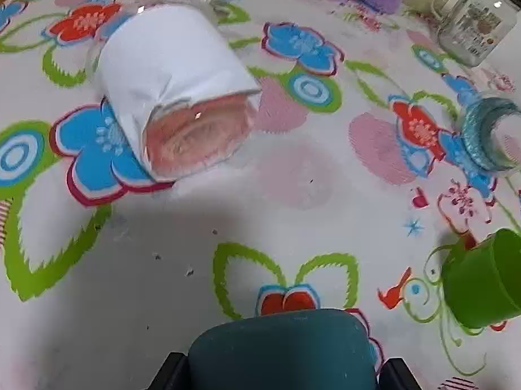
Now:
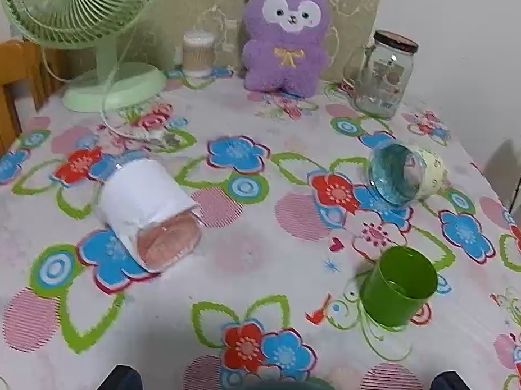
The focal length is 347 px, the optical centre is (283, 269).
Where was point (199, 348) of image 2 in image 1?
[218, 318]
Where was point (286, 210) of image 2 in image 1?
[362, 134]
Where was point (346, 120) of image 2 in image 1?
[428, 52]
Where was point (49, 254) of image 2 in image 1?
[12, 134]
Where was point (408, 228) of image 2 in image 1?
[493, 200]
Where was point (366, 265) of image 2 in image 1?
[450, 236]
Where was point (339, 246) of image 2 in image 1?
[423, 202]
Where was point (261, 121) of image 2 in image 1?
[334, 21]
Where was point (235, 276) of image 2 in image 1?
[287, 211]
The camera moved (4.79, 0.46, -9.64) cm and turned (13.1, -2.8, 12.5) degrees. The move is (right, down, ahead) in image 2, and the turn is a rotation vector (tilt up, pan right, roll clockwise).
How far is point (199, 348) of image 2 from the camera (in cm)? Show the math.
Match in image 1: (218, 318)
Lens distortion: small
With the camera's turn undone = (218, 318) rotated by (-13.1, 2.8, -12.5) degrees = (253, 414)
Shift in y = 414 - 348 = 66 px
Pixels from centre = 414 - 269 = 145 px
Depth = (focal length * move down - pixels from centre * move ahead) / shift = (347 * 0.46 - 145 * (-9.64)) / 66 = (159.62 - (-1397.8)) / 66 = 1557.42 / 66 = 23.6 cm
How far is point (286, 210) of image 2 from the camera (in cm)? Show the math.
Match in image 1: (362, 134)
Lens distortion: too large to triangulate
Depth ~ 33.9 cm
